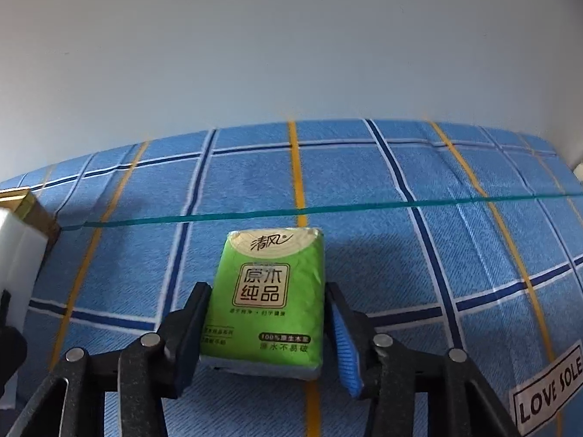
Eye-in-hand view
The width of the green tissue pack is 4.6 centimetres.
